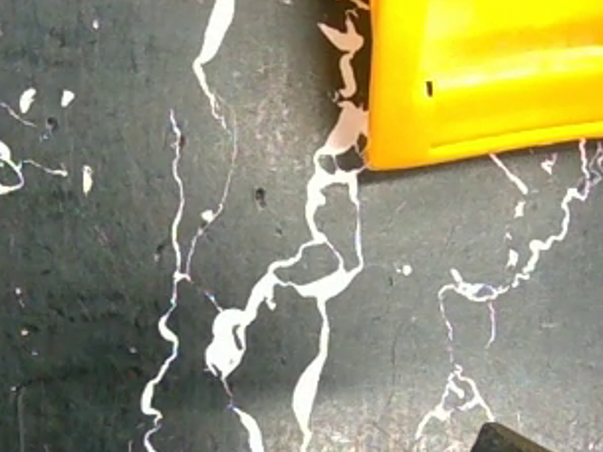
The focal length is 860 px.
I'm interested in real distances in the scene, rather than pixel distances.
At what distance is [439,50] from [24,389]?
156mm

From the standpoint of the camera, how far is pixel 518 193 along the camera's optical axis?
0.867 ft

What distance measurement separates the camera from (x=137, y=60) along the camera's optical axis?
10.00 inches

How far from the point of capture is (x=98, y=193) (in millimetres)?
253

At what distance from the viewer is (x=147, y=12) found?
0.834 feet

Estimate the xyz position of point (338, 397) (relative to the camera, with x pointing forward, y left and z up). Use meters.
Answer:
(0.259, -0.011, -0.052)

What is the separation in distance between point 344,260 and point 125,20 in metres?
0.095

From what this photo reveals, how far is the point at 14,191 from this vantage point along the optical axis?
0.251 meters

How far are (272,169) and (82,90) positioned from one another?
60 mm

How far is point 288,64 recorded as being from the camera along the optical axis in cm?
25.8

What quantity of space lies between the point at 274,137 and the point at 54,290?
8.0 cm

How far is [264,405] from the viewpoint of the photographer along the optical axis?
257 millimetres

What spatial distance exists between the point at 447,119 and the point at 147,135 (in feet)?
0.286

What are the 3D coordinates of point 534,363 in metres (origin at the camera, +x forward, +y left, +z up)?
(0.265, -0.070, -0.042)

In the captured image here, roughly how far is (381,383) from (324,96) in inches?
3.44

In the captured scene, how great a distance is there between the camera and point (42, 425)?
0.251 meters

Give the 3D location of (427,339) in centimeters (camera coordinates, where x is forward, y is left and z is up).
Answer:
(26.2, -3.8, -3.5)

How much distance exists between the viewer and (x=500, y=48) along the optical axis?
0.839ft
